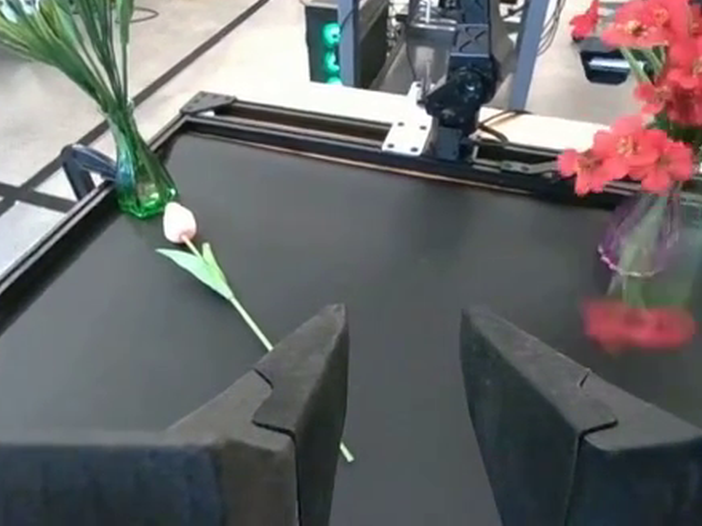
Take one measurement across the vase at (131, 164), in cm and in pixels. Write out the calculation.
Actual size ≈ 11.6 cm
Edge pixels: (107, 117), (156, 214)
Size in pixels = √((156 − 107)² + (214 − 117)²) = 109 px
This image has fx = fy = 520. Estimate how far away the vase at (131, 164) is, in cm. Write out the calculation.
Depth = focal length × actual size / size in pixels = 520 × 11.6 / 109 = 55.3 cm
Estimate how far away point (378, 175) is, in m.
0.642
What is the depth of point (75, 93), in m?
2.640
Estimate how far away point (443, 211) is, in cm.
58.9
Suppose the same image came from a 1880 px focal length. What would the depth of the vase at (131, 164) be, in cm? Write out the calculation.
Depth = focal length × actual size / size in pixels = 1880 × 11.6 / 109 = 200.1 cm
